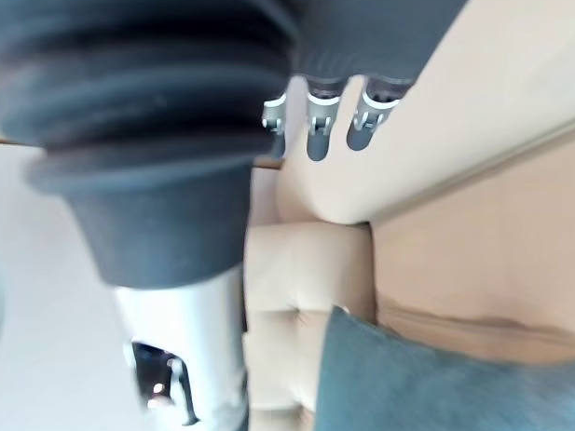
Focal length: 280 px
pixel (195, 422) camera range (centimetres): 14.5
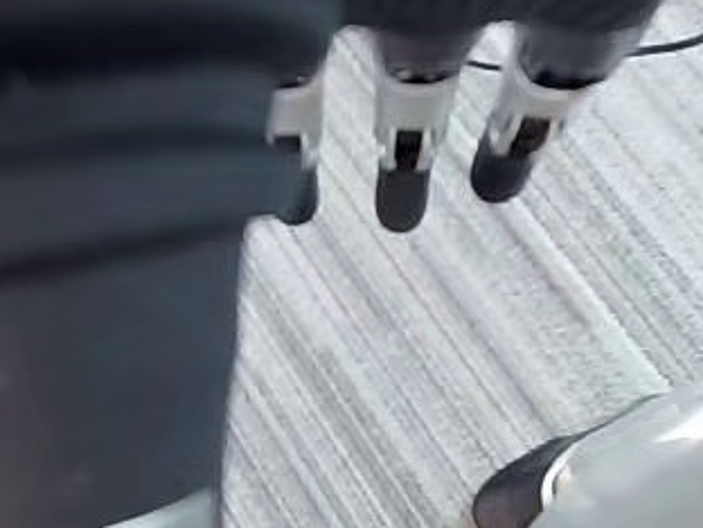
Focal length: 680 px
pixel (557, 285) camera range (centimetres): 61.7
